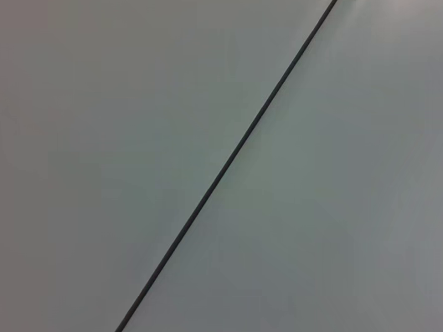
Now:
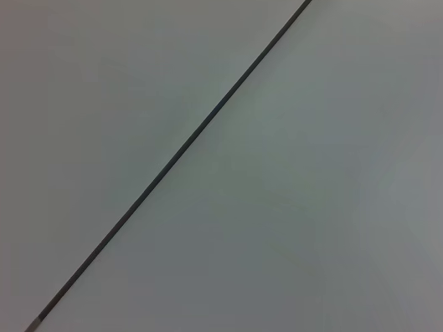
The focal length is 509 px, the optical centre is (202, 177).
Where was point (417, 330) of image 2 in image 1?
out of view
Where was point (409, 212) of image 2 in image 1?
[405, 281]
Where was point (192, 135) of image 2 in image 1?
[182, 228]
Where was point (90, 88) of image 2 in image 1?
[79, 197]
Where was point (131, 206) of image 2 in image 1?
[129, 310]
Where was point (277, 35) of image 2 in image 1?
[253, 122]
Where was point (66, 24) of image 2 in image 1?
[51, 140]
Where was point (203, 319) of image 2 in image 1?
out of view
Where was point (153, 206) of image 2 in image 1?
[152, 307]
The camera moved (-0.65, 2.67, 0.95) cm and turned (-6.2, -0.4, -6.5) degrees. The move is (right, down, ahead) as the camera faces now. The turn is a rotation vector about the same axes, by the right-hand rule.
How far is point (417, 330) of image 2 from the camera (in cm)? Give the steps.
Match in image 1: out of view, so can't triangulate
Depth by eye ≈ 35.7 cm
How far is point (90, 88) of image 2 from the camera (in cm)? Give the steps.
Match in image 1: (79, 197)
Lens distortion: small
With the camera's turn undone = (79, 197) rotated by (6.2, 0.4, 6.5) degrees = (84, 128)
Parallax in y = 128 - 88 = 40 px
Pixels from centre = 128 - 177 = -49 px
Depth = (focal length * move down - pixels from centre * move ahead) / parallax = (509 * 2.67 - (-49) * 0.95) / 40 = (1359.03 - (-46.55)) / 40 = 1405.58 / 40 = 35.1 cm
